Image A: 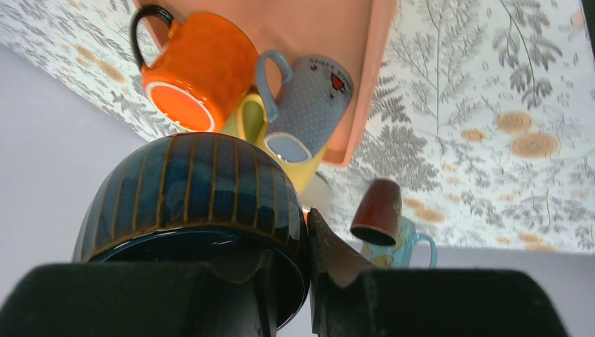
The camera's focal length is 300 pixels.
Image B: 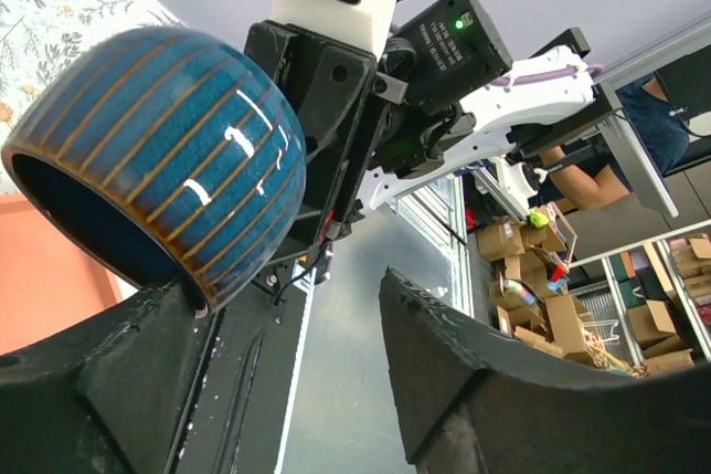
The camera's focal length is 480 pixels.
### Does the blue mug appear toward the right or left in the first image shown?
Right

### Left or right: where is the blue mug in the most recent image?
Left

